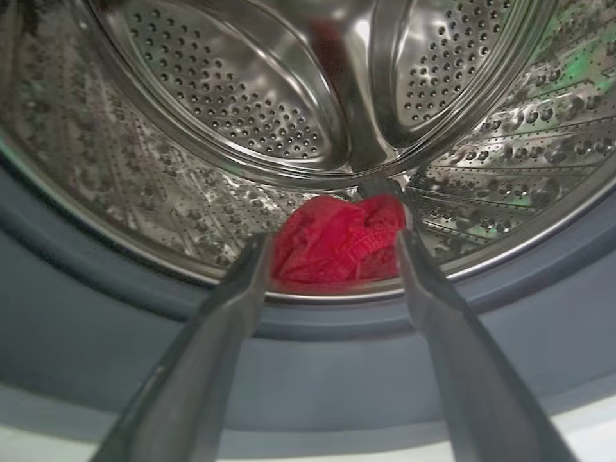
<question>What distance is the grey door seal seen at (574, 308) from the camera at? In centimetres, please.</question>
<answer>15.2 cm</answer>
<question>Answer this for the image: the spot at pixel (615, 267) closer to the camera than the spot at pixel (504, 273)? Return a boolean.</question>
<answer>true</answer>
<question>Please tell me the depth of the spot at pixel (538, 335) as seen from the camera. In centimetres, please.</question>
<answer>15.7 cm</answer>
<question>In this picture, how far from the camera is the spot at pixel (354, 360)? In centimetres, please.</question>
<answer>18.9 cm</answer>
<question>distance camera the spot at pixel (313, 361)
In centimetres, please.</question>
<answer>18.8 cm</answer>
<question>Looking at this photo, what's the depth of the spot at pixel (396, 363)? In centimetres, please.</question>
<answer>18.5 cm</answer>
